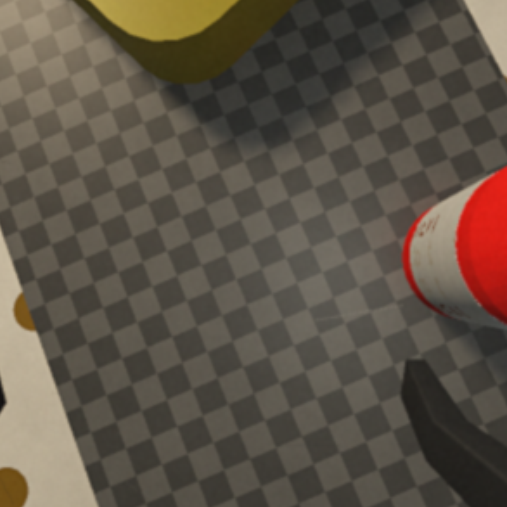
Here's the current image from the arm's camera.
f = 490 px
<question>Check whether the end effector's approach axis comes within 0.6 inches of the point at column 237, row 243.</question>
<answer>No</answer>
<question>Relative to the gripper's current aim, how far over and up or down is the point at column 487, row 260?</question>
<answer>Just 3.0 inches to the right and 0.2 inches up.</answer>
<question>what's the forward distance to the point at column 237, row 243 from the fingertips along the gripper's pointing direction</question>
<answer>5.2 inches.</answer>
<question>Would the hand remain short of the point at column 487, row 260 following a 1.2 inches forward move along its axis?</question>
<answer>Yes</answer>
